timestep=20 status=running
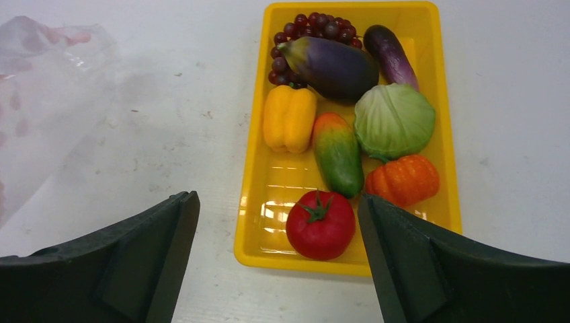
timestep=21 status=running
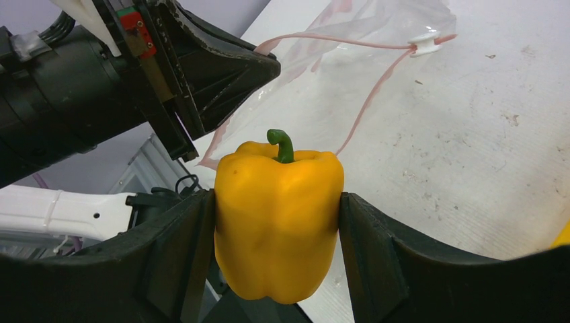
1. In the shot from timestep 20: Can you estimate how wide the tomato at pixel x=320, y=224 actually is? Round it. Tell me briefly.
To grasp the tomato at pixel x=320, y=224, the gripper must open about 8 centimetres.
